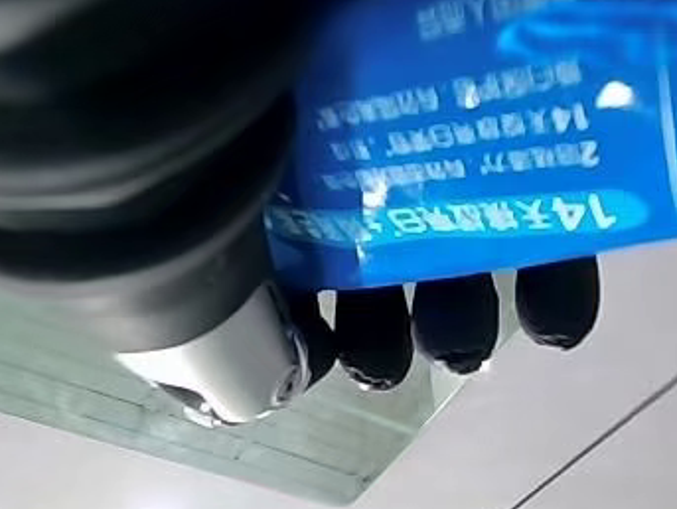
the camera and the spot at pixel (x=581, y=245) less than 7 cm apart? No.
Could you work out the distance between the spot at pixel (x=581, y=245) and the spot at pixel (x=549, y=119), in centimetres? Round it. 2 cm.
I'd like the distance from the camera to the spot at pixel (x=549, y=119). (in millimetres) 95 mm.
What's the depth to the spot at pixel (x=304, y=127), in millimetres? 92 mm.
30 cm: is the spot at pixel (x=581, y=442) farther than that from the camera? Yes.
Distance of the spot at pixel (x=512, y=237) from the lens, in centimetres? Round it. 10 cm.
